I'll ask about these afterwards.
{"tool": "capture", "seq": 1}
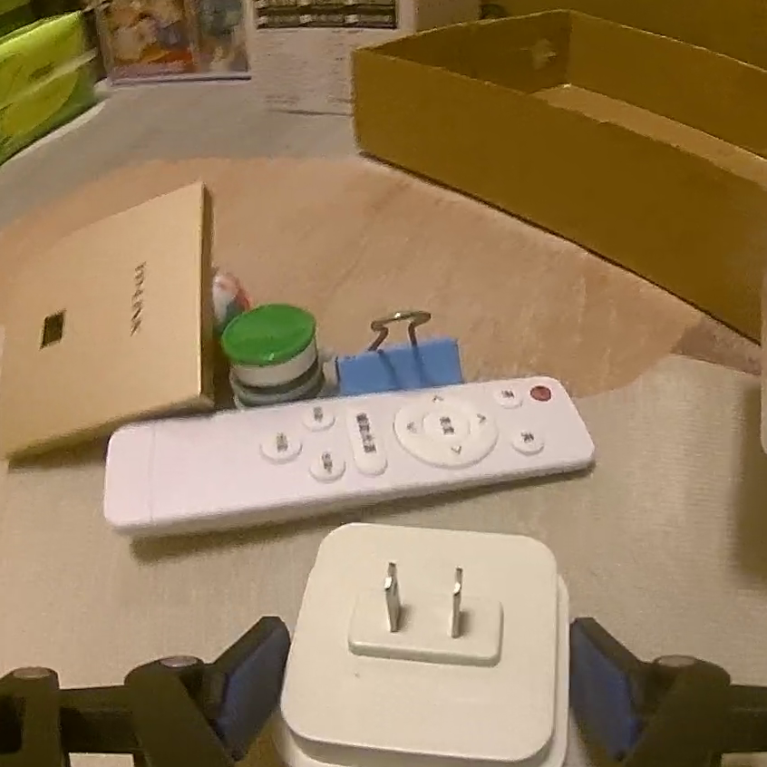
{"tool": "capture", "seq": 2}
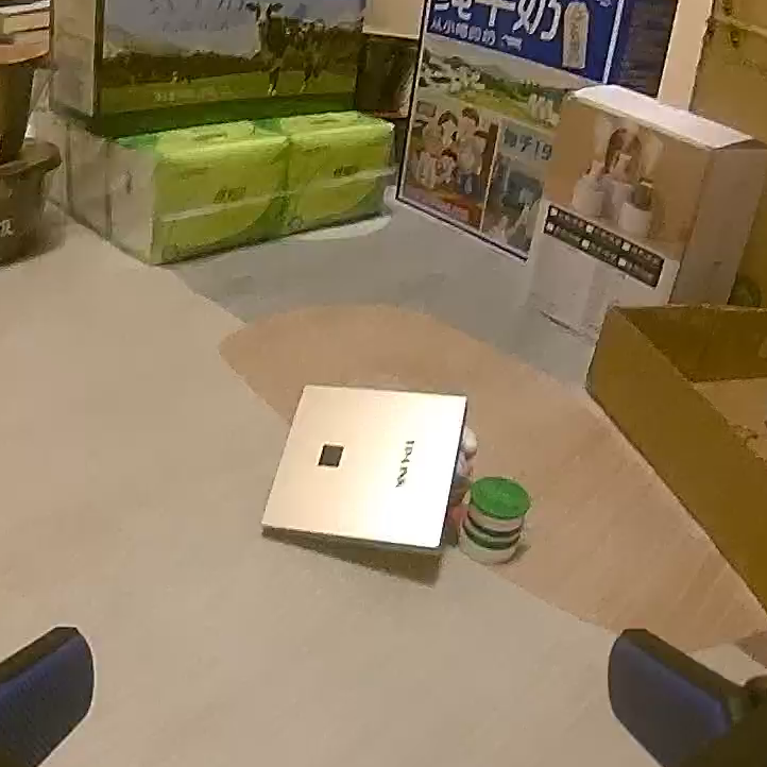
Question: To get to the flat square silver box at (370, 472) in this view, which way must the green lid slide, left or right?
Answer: left

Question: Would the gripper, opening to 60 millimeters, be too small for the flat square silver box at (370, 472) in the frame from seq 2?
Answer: yes

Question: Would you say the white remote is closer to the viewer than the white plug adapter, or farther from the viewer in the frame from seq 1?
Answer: farther

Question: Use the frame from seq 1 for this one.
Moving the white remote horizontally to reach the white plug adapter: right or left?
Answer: right

